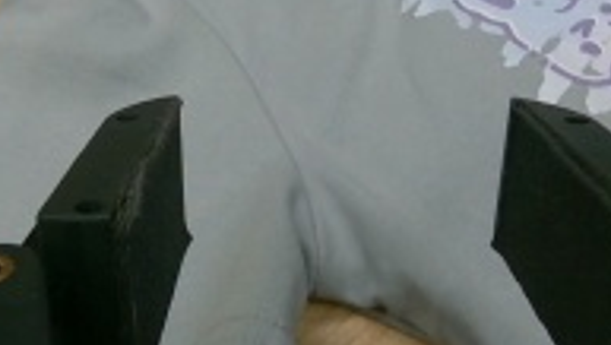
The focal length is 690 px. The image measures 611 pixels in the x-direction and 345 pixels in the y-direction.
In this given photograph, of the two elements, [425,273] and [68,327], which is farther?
[425,273]

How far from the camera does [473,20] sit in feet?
0.687

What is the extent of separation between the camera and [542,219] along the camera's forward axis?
0.096 meters

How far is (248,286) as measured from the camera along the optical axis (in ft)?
0.463

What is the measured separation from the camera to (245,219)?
167mm

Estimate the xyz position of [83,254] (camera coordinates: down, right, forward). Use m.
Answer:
(0.009, -0.024, 0.074)

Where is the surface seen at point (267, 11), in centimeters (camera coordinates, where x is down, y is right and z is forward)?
(-5.1, -1.2, 21.6)

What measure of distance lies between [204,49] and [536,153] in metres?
0.133

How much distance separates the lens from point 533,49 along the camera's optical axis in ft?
0.663

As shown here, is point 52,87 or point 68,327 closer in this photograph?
point 68,327

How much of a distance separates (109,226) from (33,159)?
0.437 feet

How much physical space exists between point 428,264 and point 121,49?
115 millimetres

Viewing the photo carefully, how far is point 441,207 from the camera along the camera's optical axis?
17.6cm

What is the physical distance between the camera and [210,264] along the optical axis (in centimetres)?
17.2

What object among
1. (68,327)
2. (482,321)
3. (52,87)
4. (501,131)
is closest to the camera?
(68,327)

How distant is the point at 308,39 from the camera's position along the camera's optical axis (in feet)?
0.683

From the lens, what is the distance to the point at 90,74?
0.678 feet

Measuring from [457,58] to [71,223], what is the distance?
0.495 feet

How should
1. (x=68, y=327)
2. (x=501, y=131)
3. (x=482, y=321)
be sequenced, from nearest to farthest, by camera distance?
(x=68, y=327)
(x=482, y=321)
(x=501, y=131)

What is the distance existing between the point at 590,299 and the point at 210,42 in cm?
15.2

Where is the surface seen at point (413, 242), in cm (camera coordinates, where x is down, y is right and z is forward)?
(1.6, 2.5, 16.4)

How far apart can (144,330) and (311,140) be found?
11.0 centimetres

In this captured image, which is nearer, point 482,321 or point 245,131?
point 482,321
